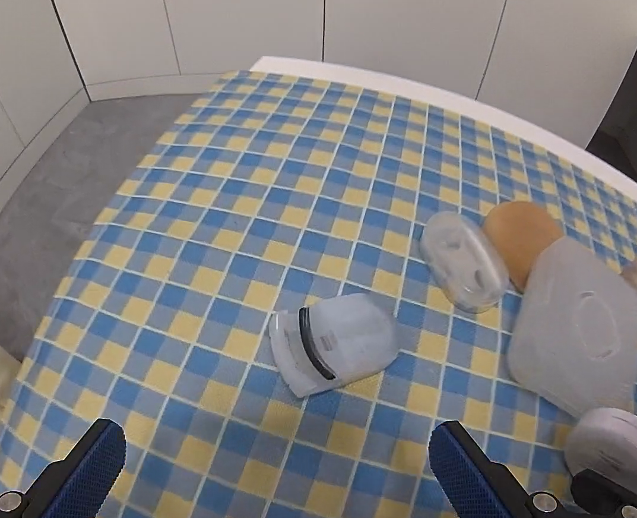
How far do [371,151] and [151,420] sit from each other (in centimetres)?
21.5

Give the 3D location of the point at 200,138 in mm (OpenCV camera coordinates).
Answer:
(-84, -92, 250)

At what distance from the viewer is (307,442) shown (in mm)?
138

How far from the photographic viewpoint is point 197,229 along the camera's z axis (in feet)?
0.655

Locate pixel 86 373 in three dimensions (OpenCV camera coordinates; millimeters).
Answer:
(-114, 53, 146)

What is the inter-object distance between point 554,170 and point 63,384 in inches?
15.21

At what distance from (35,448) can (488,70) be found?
120.2 centimetres

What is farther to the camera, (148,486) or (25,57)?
(25,57)

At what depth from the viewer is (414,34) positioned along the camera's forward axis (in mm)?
862

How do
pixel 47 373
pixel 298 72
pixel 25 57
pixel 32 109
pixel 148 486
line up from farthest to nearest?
pixel 32 109 > pixel 25 57 > pixel 298 72 > pixel 47 373 > pixel 148 486

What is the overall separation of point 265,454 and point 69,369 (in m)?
0.108

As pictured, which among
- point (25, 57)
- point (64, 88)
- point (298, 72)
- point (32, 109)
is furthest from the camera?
point (64, 88)

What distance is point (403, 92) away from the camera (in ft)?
1.008

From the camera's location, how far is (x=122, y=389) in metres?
0.144

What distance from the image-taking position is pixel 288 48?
38.09 inches

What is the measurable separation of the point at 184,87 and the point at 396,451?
1292mm

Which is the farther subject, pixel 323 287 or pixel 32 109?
pixel 32 109

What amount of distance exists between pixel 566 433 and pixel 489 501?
0.414ft

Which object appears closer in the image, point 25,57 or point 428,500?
point 428,500

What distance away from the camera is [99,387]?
0.143m

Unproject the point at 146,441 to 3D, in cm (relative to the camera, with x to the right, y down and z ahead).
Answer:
(-7.5, 7.8, 13.2)

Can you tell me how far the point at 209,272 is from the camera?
18.3 centimetres

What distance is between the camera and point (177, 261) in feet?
0.610
